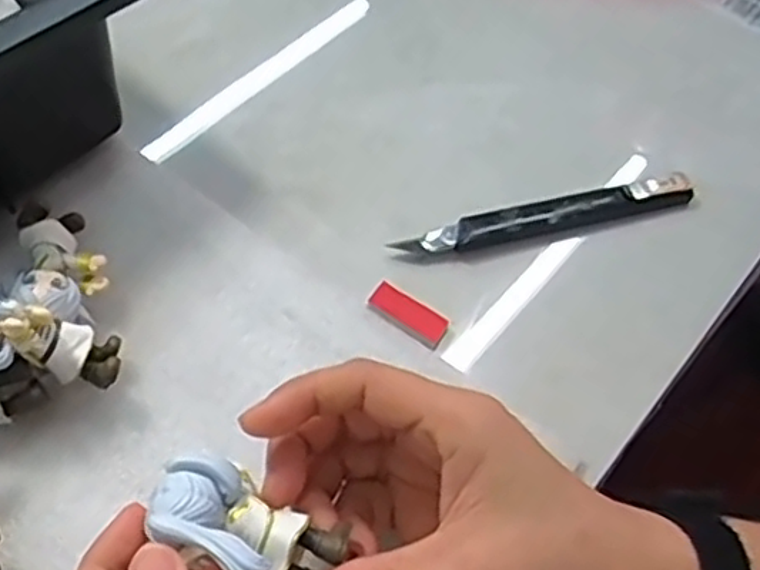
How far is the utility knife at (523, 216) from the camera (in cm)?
38.4
